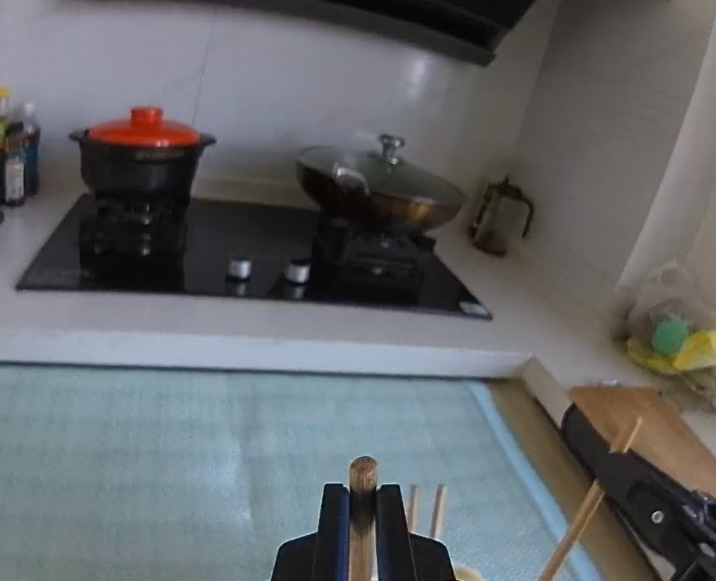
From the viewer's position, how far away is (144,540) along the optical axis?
1.165 feet

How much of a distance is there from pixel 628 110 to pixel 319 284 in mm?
709

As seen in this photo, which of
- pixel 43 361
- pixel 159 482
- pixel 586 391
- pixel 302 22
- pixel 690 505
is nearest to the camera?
pixel 690 505

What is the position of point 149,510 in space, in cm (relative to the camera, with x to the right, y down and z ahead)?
(-19.7, 19.7, 38.6)

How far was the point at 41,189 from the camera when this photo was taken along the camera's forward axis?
892 millimetres

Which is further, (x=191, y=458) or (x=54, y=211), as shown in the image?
(x=54, y=211)

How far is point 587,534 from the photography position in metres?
0.482

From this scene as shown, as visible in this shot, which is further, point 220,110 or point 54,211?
point 220,110

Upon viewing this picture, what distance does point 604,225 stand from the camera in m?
0.880

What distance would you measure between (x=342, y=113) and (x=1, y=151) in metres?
0.727

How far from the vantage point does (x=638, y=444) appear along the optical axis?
0.537m

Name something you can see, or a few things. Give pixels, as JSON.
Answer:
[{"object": "gripped dark-tipped chopstick", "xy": [362, 477]}]

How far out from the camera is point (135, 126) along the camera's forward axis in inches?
26.57

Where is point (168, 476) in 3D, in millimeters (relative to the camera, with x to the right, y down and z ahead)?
(-189, 178, 427)

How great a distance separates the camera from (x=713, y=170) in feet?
2.497

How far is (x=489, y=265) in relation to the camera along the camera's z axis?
3.476ft

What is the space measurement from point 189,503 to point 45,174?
857mm

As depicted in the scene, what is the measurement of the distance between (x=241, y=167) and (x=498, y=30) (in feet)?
2.093
